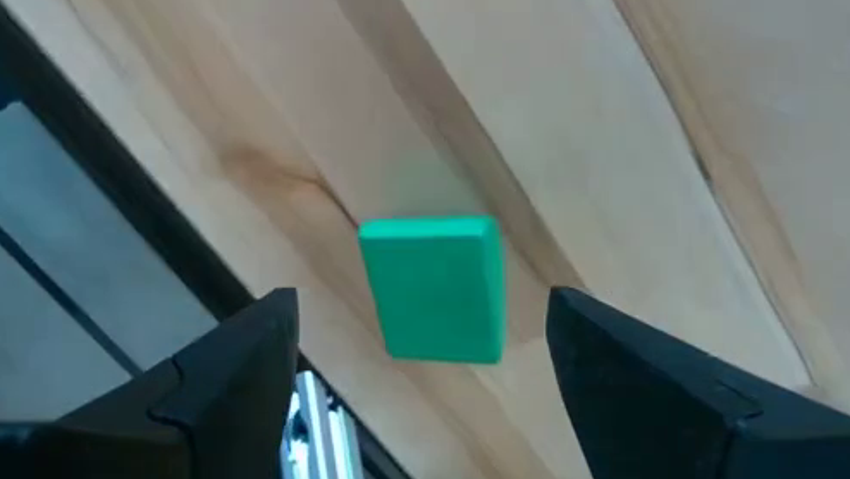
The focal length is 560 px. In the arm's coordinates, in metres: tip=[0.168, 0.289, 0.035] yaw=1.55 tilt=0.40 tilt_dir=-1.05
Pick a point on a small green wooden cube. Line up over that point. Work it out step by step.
Small green wooden cube: pixel (434, 288)
Going straight down, the gripper lands at: (471, 210)
Gap right in the image ~ -0.007 m
Gap up in the image ~ -0.022 m
Image right, in the arm's axes = (cos(yaw), sin(yaw)) = (cos(1.55), sin(1.55)) = (0.021, 1.000)
Image up, in the arm's axes = (-sin(yaw), cos(yaw)) = (-1.000, 0.021)
Move = gap right * image right + gap up * image up = -0.007 * (0.021, 1.000) + (-0.022) * (-1.000, 0.021) = (0.022, -0.007) m
Target = tip + move = (0.168, 0.289) + (0.022, -0.007) = (0.190, 0.282) m
Distance to move = sqrt(0.022**2 + (-0.007)**2) = 0.023 m
Lined up to begin with (within 0.02 m)? 0.023 >= 0.02, so no
